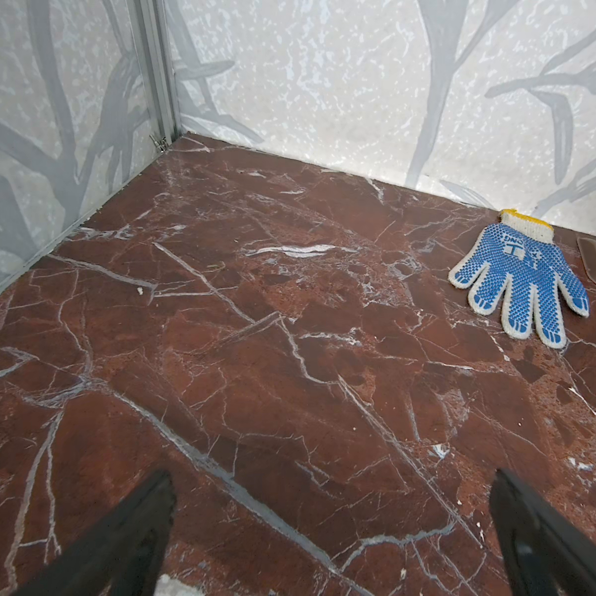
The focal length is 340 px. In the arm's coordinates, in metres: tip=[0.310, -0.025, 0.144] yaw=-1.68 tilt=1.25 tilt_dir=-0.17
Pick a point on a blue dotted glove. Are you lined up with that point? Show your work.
Blue dotted glove: at (514, 265)
Going straight down, the gripper lands at: (288, 571)
Offset right in the picture ≈ 0.248 m
Offset up in the picture ≈ 0.276 m
Picture right, in the arm's axes = (cos(yaw), sin(yaw)) = (cos(-1.68), sin(-1.68)) = (-0.109, -0.994)
Picture up, in the arm's axes = (-sin(yaw), cos(yaw)) = (0.994, -0.109)
Move = offset right * picture right + offset up * picture up = 0.248 * (-0.109, -0.994) + 0.276 * (0.994, -0.109) = (0.247, -0.277) m
Goal = tip + move = (0.310, -0.025) + (0.247, -0.277) = (0.557, -0.302) m
Distance to move = sqrt(0.247^2 + (-0.277)^2) = 0.371 m
Lined up (within 0.02 m)? 0.371 >= 0.02, so no
